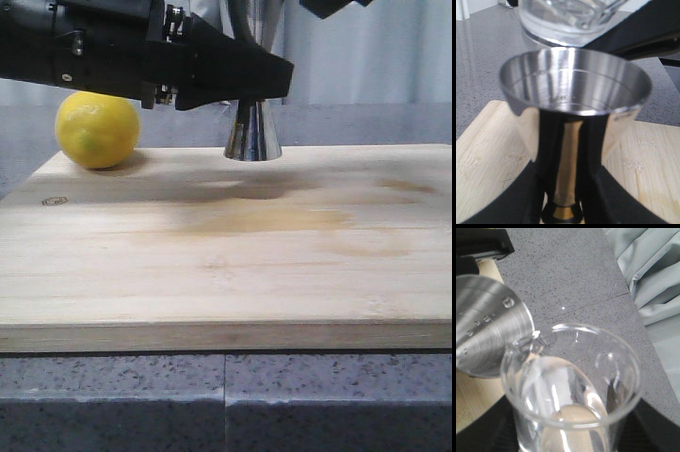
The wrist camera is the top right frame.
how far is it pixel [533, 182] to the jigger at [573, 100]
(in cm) Approximately 3.5 cm.
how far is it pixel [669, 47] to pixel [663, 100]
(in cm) Approximately 30.7 cm.
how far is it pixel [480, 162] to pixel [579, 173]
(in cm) Approximately 17.6 cm.
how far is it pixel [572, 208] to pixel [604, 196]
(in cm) Approximately 2.0 cm.
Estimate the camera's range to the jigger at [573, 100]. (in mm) Approximately 95 mm.
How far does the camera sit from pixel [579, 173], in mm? Approximately 75 mm.
